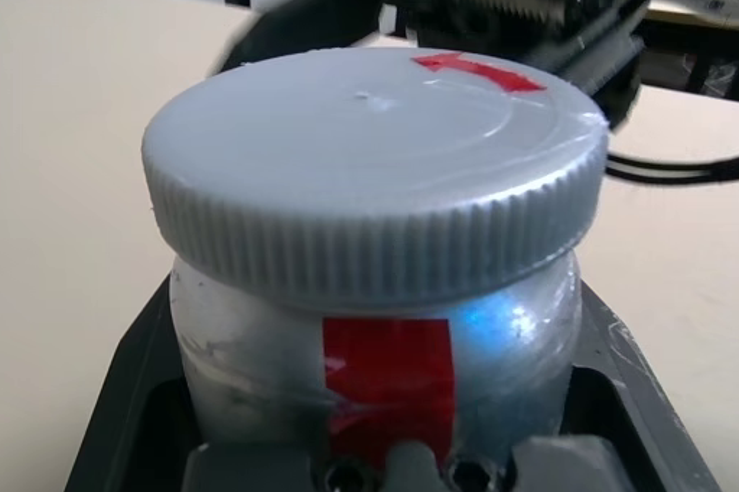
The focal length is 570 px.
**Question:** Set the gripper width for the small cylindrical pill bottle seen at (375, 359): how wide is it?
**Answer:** 2.2 inches

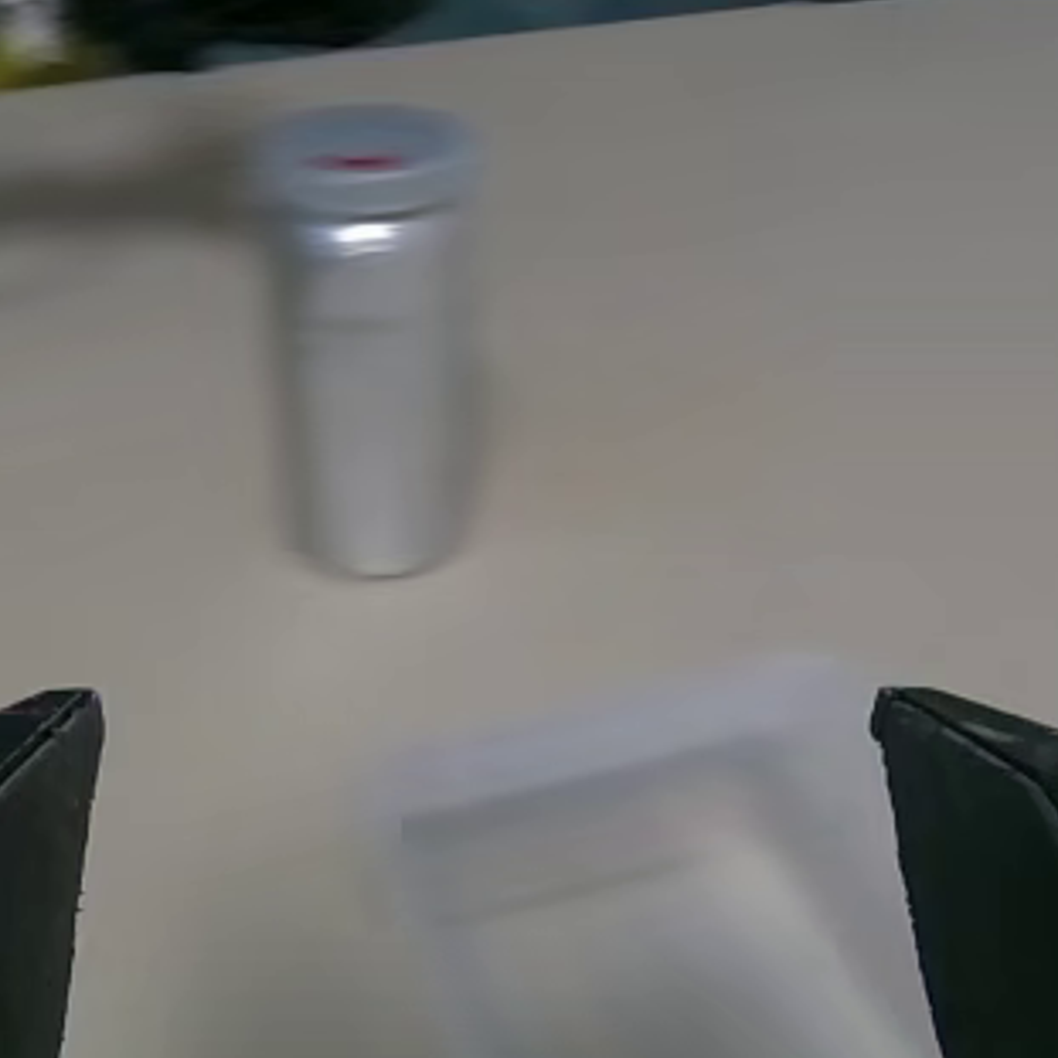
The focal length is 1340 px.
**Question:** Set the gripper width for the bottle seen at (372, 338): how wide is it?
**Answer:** 2.0 inches

